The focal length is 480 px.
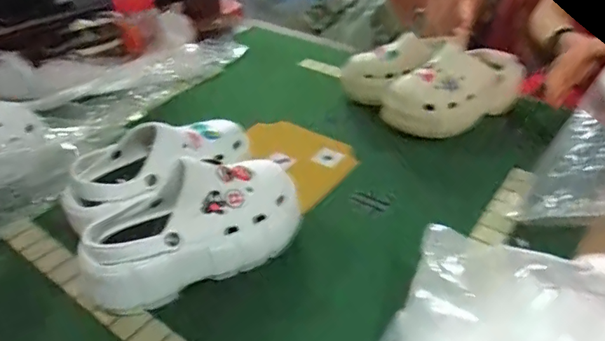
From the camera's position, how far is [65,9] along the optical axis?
1.054m

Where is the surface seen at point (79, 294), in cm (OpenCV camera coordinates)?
(-25.2, 14.0, 54.1)

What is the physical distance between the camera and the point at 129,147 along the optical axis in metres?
0.642

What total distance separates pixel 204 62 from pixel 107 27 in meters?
0.234

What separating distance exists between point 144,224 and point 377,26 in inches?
33.00

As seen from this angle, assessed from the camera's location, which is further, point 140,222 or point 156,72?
point 156,72

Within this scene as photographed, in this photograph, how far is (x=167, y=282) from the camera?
1.703 ft

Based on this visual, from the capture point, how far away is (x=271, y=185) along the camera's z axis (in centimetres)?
58.2

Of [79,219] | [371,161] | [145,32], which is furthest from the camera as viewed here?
[145,32]

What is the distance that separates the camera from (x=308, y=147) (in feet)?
2.516

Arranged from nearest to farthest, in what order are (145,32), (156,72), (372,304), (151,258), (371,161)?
1. (151,258)
2. (372,304)
3. (371,161)
4. (156,72)
5. (145,32)

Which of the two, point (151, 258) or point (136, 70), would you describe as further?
point (136, 70)

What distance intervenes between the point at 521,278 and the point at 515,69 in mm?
489

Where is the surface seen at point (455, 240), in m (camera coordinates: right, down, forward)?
(0.159, 0.072, 0.497)

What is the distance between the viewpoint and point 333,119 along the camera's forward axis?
91.1 cm

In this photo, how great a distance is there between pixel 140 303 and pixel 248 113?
29.65 inches

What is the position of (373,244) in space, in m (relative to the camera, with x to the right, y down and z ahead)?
(0.097, 0.102, 0.658)

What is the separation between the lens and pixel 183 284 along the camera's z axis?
532mm

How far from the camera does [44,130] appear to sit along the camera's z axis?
761mm

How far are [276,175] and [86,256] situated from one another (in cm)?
23.0

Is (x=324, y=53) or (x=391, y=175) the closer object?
(x=391, y=175)

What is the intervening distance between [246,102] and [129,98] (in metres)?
0.338

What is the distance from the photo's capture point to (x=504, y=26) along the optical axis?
1.233 meters
